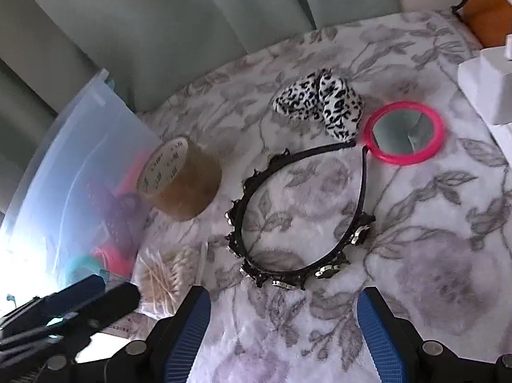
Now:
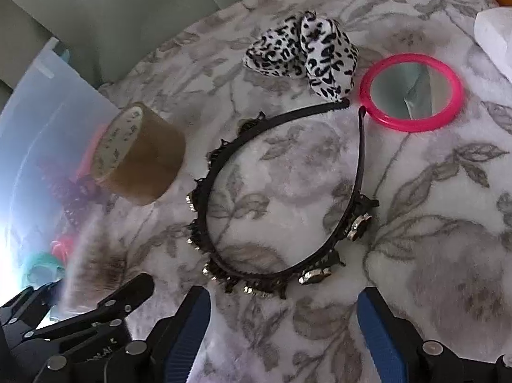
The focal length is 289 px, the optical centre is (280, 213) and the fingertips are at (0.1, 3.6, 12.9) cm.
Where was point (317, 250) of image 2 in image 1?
[329, 253]
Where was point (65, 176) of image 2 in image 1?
[109, 193]
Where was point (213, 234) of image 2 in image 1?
[247, 243]
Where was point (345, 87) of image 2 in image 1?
[352, 131]
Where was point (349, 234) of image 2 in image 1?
[352, 240]
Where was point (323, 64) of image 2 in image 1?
[335, 114]
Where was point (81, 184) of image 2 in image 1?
[122, 200]
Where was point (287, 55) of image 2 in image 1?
[308, 104]
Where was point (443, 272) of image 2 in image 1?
[423, 267]
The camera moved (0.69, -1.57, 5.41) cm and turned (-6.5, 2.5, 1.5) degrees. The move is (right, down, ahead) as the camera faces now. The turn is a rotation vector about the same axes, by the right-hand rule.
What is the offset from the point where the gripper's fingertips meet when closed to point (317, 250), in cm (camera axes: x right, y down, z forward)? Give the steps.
In image 1: (329, 253)
Lens distortion: small
With the camera's turn undone = (329, 253) rotated by (6.5, -2.5, -1.5) degrees = (316, 219)
Shift in y = 219 - 250 = -31 px
Pixels from centre = 219 - 213 = 6 px
Depth = (focal length · move down - pixels from centre · move ahead) / shift = (289 · (-1.57) - 6 · 5.41) / (-31) = (-453.73 - 32.46) / (-31) = -486.19 / (-31) = 15.7 cm
Right of the camera = (x - centre x) · depth / focal length = (317 - 280) · 15.7 / 289 = 2.0 cm
Down from the camera = (y - centre y) · depth / focal length = (250 - 213) · 15.7 / 289 = 2.0 cm
From the fingertips = (right, down, depth) - fingertips = (2.0, 2.0, 15.7) - (0.1, 3.6, 12.9) = (1.9, -1.6, 2.8) cm
Would the fingertips close on that exact spot? no
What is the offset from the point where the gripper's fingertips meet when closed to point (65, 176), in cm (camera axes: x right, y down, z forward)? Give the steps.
In image 1: (109, 193)
Lens distortion: too large to triangulate
Estimated depth ≈ 23.8 cm
Right of the camera ≈ -22.4 cm
Down from the camera ≈ -3.9 cm
From the fingertips = (right, down, depth) - fingertips = (-22.4, -3.9, 23.8) - (0.1, 3.6, 12.9) = (-22.5, -7.5, 10.9) cm
Would the fingertips close on that exact spot? no
